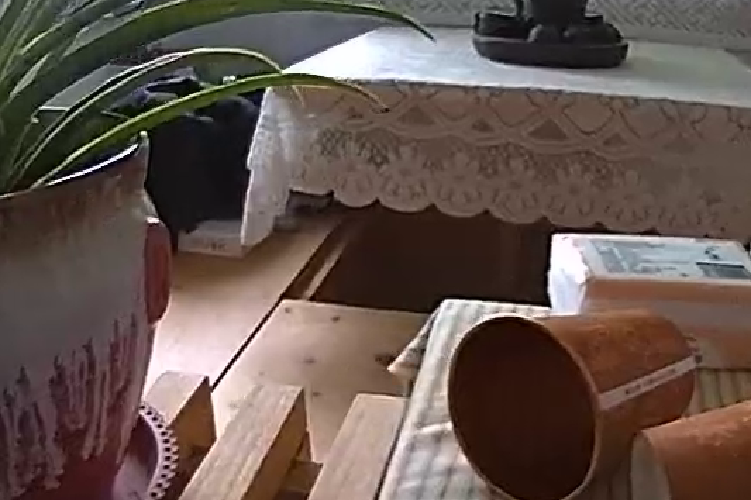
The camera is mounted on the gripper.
Would a gripper starting at the right edge of the image have more or less risk of hitting the orange paper cup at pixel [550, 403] than one at the left edge?
(A) more
(B) less
Answer:
(A)
If air were blown at the orange paper cup from the photo's middle outward, which way would the orange paper cup be pushed, right or left?
(A) right
(B) left
Answer:
(A)
